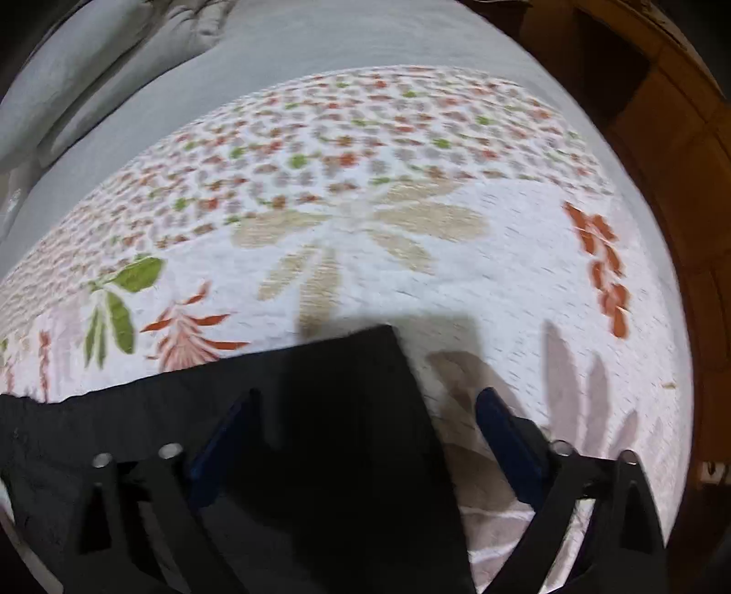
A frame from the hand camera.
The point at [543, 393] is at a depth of 4.9 inches.
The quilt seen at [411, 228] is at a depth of 5.9 inches.
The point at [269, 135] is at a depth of 7.1 inches.
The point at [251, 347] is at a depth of 5.6 inches.
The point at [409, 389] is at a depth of 5.0 inches.
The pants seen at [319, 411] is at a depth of 5.0 inches.
